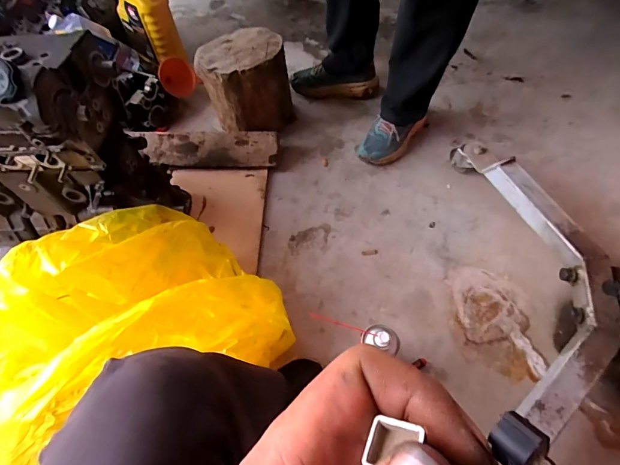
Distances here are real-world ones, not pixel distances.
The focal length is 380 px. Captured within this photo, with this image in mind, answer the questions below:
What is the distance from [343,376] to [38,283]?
721mm

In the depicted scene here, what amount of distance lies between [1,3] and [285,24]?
3.143 feet

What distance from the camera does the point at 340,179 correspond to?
0.990 metres

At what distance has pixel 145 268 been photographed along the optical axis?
2.264 feet

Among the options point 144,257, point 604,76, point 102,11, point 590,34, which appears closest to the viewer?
point 144,257

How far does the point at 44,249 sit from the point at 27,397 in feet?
0.744

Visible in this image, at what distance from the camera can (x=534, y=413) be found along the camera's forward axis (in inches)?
22.63

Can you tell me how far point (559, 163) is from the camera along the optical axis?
1.008 meters

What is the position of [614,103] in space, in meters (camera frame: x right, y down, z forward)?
(0.897, -0.379, 1.114)

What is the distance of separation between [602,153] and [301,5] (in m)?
1.165

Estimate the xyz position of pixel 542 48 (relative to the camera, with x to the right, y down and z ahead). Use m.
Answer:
(0.797, -0.631, 1.293)

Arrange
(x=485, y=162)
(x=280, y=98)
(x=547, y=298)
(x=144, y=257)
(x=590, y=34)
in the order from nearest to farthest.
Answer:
(x=144, y=257) < (x=547, y=298) < (x=485, y=162) < (x=280, y=98) < (x=590, y=34)

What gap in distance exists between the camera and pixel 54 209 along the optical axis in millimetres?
788

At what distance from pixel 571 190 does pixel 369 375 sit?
1.072m

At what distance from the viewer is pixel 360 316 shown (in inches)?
31.02

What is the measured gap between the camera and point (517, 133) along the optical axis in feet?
3.399

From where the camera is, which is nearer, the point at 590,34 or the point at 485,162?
the point at 485,162

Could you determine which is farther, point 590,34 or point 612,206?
point 590,34

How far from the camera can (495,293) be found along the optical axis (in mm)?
815

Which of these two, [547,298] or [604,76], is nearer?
[547,298]

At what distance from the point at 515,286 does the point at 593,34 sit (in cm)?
108.7

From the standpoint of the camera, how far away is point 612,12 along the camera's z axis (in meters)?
1.348

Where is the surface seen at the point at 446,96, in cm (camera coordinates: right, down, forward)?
(42.2, -42.2, 116.8)
